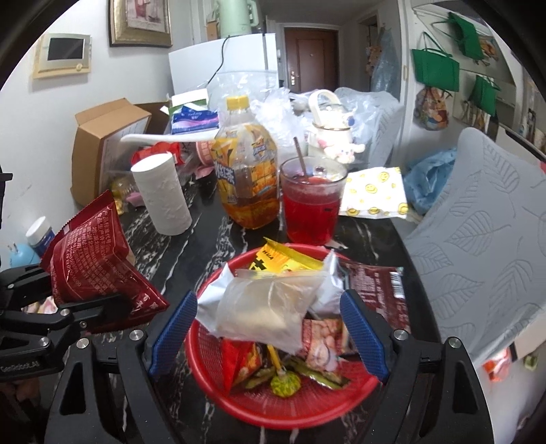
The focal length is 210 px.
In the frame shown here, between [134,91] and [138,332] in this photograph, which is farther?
[134,91]

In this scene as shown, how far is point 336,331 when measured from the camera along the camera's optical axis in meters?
0.17

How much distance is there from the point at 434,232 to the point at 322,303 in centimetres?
42.1

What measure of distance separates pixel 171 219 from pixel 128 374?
0.992 feet

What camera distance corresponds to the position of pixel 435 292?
353 mm

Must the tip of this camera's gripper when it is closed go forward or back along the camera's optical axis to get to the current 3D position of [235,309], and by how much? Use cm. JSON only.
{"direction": "forward", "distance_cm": 2.6}

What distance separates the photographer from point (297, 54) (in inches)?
99.73

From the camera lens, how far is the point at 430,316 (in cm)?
19.3

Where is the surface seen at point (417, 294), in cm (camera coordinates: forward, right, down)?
(21.9, 19.8, 8.2)

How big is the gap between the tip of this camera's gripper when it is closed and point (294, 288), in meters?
0.03

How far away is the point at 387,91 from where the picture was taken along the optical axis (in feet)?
4.44

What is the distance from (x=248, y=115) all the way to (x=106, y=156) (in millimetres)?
368

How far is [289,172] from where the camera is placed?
0.27 meters

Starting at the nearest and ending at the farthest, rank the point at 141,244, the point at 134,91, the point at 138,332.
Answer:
1. the point at 138,332
2. the point at 141,244
3. the point at 134,91

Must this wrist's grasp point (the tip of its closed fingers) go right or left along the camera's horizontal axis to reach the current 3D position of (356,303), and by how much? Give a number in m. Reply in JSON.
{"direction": "right", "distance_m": 0.042}

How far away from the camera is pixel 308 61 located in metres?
2.61

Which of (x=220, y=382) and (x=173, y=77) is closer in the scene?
(x=220, y=382)

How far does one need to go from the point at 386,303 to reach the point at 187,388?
205 mm

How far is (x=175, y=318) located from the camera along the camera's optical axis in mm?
83

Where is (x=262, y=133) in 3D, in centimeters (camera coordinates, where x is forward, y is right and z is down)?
(25.3, -0.8, -13.1)

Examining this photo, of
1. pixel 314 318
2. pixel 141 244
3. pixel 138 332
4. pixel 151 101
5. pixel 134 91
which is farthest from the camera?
pixel 151 101

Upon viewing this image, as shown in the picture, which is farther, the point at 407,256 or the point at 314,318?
the point at 407,256

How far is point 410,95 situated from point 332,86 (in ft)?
7.37

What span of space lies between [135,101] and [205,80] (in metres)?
0.32

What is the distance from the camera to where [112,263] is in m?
0.10

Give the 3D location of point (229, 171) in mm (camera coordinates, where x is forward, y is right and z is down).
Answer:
(271, -53, -82)

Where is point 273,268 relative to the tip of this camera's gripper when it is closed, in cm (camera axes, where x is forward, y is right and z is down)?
(5.6, 0.3, -0.5)
